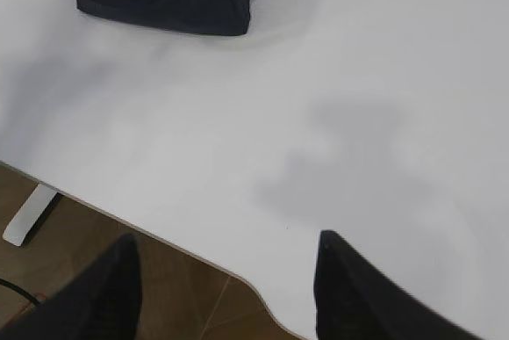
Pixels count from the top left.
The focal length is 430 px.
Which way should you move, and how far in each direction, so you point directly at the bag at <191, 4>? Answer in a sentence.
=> I'd say 3.1 centimetres to the left and 4.1 centimetres up.
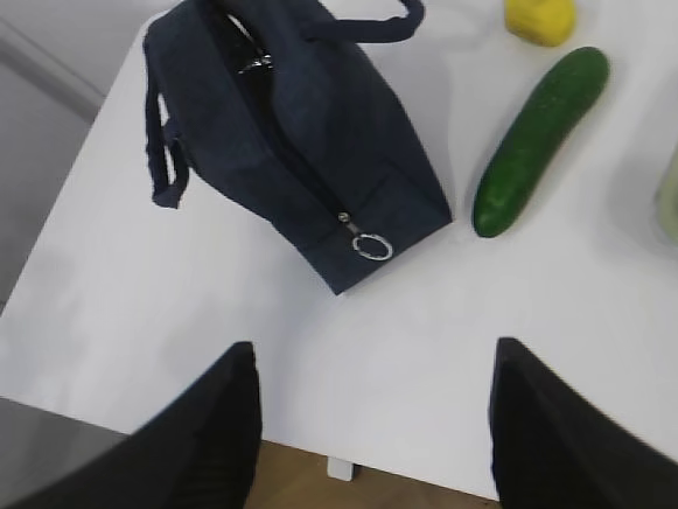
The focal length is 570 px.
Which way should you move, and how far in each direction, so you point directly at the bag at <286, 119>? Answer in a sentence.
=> I'd say 4.7 centimetres to the left and 0.5 centimetres up.
